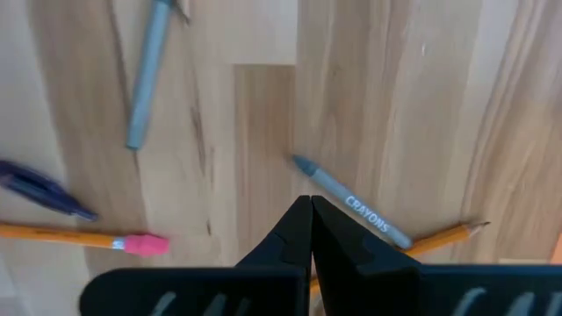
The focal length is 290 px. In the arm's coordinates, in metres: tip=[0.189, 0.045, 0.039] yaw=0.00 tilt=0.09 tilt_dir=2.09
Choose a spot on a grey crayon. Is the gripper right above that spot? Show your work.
Grey crayon: at (307, 166)
Spot straight below the gripper: (310, 168)
Error right in the image ≈ -0.002 m
Error up in the image ≈ 0.001 m
Image right, in the arm's axes = (cos(yaw), sin(yaw)) = (cos(0.00), sin(0.00)) = (1.000, 0.000)
Image up, in the arm's axes = (-sin(yaw), cos(yaw)) = (0.000, 1.000)
Move = error right × image right + error up × image up = -0.002 × (1.000, 0.000) + 0.001 × (0.000, 1.000) = (-0.002, 0.001) m
New position = tip + move = (0.189, 0.045) + (-0.002, 0.001) = (0.187, 0.046) m
Length of the move = √((-0.002)² + 0.001²) = 0.002 m
Lined up (within 0.02 m)? 0.002 < 0.02, so yes
